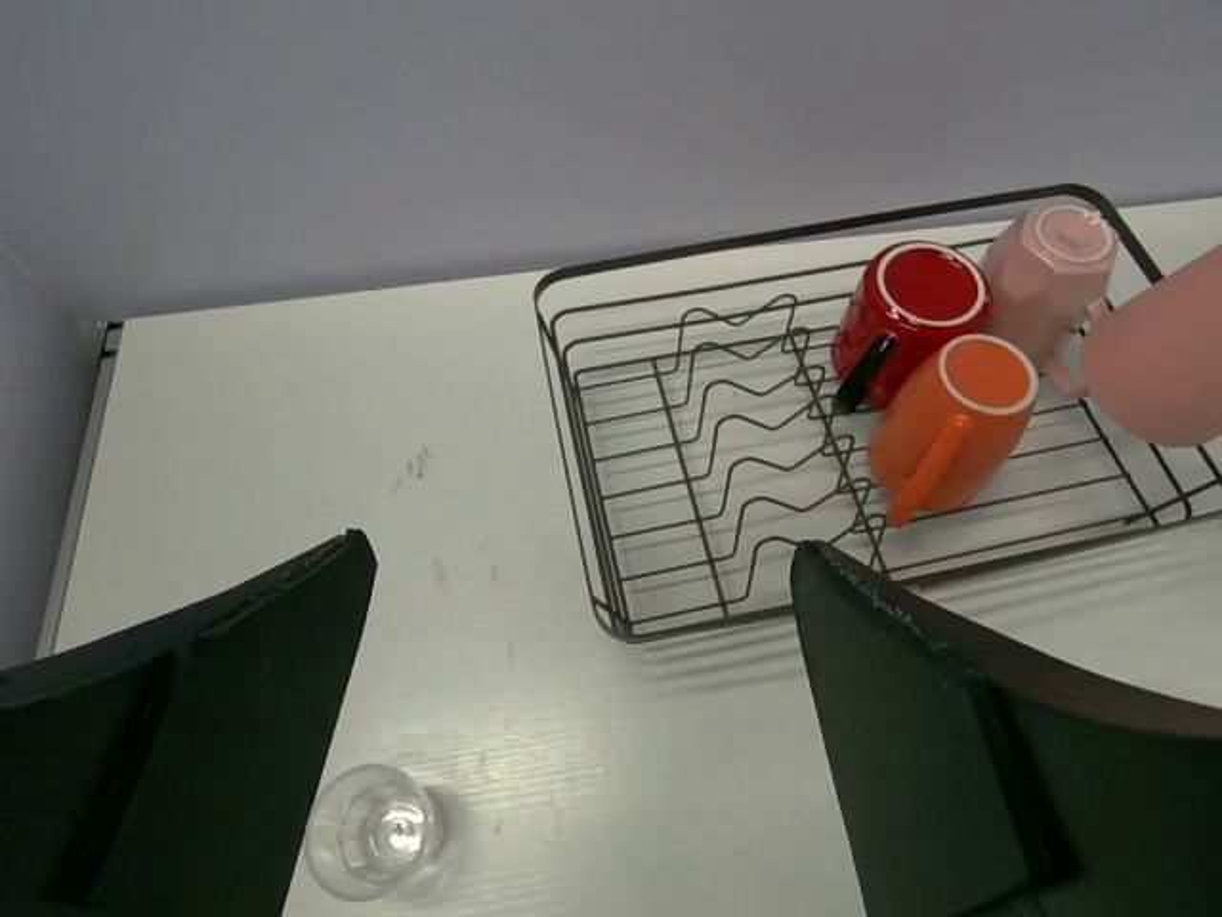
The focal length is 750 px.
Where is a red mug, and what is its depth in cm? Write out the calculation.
Location: (923, 295)
Edges: (834, 366), (970, 260)
Span in the image = √((970 - 834)² + (366 - 260)²) = 172 px
Actual span ≈ 11.3 cm
Depth = focal length · actual span / span in the image = 750 · 11.3 / 172 = 49.3 cm
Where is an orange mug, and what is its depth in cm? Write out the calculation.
Location: (957, 419)
Edges: (890, 504), (1015, 347)
Span in the image = √((1015 - 890)² + (504 - 347)²) = 201 px
Actual span ≈ 11.7 cm
Depth = focal length · actual span / span in the image = 750 · 11.7 / 201 = 43.7 cm
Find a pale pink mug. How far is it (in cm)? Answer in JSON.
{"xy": [1152, 363], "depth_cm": 37.3}
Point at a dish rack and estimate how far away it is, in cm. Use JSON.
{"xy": [711, 457], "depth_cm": 54.7}
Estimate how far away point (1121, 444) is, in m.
0.551
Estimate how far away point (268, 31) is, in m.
0.433
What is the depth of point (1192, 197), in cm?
66.5
